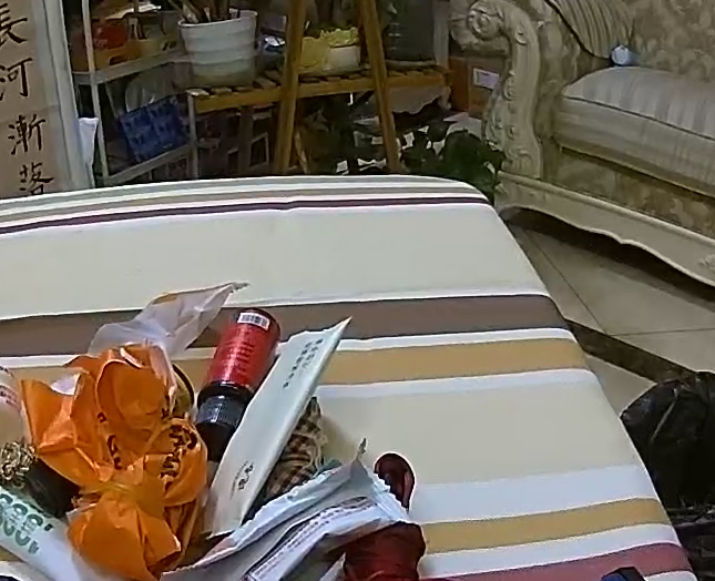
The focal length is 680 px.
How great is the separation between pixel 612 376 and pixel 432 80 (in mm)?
713

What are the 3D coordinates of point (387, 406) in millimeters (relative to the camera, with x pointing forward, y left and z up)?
(262, -12, -45)

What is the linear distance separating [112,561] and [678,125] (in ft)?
5.023

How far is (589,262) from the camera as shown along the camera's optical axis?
1.704m

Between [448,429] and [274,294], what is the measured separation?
0.124m

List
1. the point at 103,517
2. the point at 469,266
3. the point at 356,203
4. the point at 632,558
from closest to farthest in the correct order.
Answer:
the point at 103,517
the point at 632,558
the point at 469,266
the point at 356,203

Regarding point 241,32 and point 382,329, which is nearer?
point 382,329

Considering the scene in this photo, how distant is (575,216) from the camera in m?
1.661

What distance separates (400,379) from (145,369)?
114 mm

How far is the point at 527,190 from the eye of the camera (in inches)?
67.26

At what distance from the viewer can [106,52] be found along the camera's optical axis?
1295 mm

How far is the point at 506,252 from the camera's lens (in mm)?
380

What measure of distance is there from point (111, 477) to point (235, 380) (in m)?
0.074

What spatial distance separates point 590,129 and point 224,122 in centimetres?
85.7

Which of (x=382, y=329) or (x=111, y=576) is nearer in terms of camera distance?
(x=111, y=576)

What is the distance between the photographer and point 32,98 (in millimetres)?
1019

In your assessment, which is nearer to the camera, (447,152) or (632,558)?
(632,558)

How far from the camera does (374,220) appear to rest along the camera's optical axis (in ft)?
1.363

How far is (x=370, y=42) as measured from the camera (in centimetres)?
129.9

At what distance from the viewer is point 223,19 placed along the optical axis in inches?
49.13

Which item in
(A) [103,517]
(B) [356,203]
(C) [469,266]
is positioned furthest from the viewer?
(B) [356,203]

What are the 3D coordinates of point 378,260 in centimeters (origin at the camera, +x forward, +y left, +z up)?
(36.8, -1.1, 1.7)

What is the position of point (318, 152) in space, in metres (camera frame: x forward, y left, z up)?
(1.487, 0.082, 0.307)
